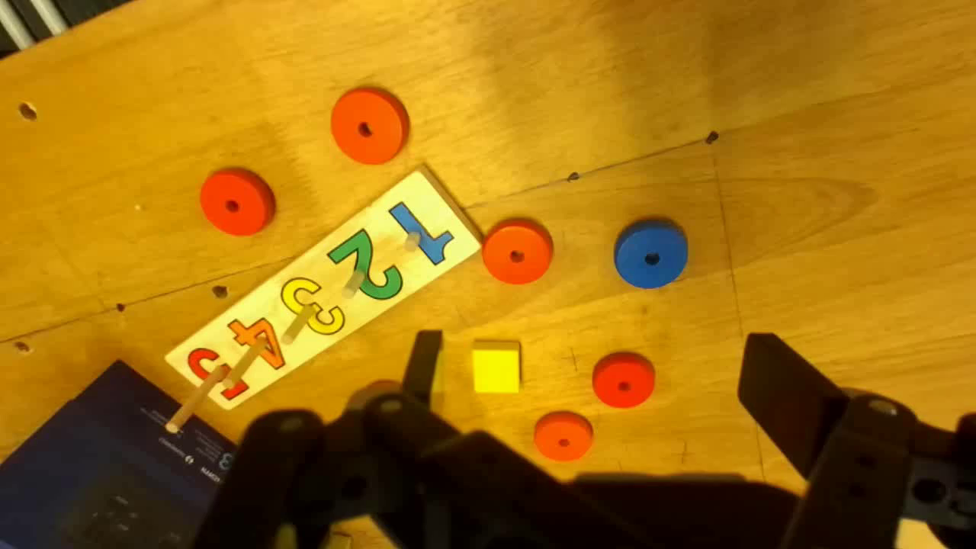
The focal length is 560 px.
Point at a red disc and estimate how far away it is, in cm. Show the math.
Pixel: (625, 370)
Edge pixels: (592, 380), (654, 380)
Span in pixels = 654 - 592 = 62 px
True span ≈ 3.6 cm
Depth = focal length × true span / span in pixels = 560 × 3.6 / 62 = 32.5 cm
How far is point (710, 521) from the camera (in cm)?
8.7
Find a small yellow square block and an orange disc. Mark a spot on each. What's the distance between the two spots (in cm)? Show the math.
Small yellow square block: pixel (496, 359), depth ≈ 33.4 cm
Orange disc: pixel (370, 123), depth ≈ 27.5 cm
Difference in the image plane ≈ 14.0 cm
Depth difference = 33.4 - 27.5 = 5.9 cm
Straight-line distance = √(difference in the image plane² + depth difference²) = √(14.0² + 5.9²) = 15.2 cm
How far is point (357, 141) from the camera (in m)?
0.28
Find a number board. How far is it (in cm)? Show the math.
Pixel: (364, 248)
Edge pixels: (295, 260), (349, 333)
Span in pixels = √((349 - 295)² + (333 - 260)²) = 91 px
True span ≈ 5.3 cm
Depth = focal length × true span / span in pixels = 560 × 5.3 / 91 = 32.6 cm
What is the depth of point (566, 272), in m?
0.31
